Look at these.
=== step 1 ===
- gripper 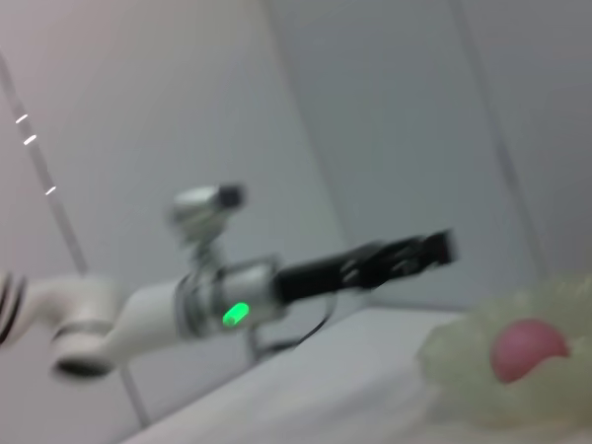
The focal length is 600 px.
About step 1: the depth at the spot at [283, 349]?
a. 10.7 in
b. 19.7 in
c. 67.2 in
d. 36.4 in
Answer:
d.
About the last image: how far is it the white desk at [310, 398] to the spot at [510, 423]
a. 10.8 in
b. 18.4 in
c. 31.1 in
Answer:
a.
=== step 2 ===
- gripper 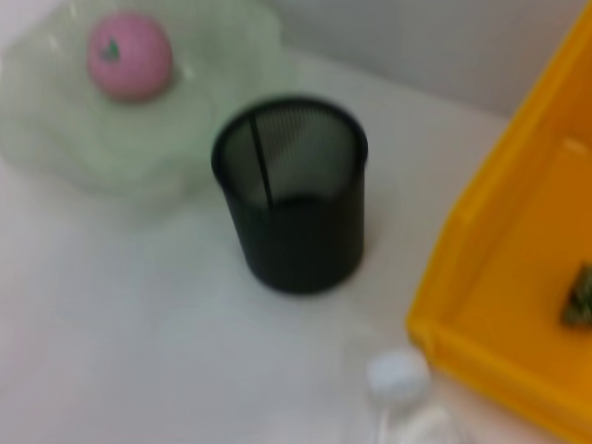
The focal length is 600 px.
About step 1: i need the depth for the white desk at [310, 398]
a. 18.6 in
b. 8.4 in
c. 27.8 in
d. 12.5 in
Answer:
c.
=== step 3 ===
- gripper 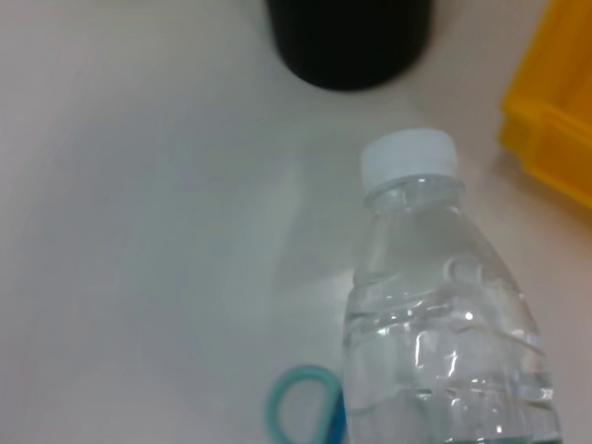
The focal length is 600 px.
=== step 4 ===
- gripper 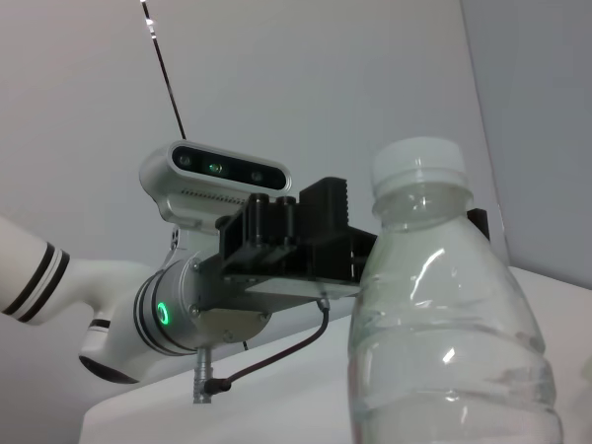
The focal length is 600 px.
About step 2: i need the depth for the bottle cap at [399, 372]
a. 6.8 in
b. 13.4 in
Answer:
b.
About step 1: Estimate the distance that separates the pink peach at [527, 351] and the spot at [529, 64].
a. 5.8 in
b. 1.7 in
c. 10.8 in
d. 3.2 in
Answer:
c.
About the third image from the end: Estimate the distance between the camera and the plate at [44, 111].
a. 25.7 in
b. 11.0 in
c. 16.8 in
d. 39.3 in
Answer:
c.
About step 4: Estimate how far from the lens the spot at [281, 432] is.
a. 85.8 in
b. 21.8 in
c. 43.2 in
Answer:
b.
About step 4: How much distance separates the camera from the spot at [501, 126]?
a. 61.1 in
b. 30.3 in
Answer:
b.
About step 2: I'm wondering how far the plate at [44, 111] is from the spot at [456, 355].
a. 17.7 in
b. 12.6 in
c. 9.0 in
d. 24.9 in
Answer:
b.
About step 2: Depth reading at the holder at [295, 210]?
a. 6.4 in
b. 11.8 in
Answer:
b.
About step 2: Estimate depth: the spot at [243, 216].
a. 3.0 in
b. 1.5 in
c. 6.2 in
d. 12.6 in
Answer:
d.
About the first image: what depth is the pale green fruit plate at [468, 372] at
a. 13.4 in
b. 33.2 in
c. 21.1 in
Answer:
c.
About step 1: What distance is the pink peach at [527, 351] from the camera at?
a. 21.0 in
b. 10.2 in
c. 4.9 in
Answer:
a.
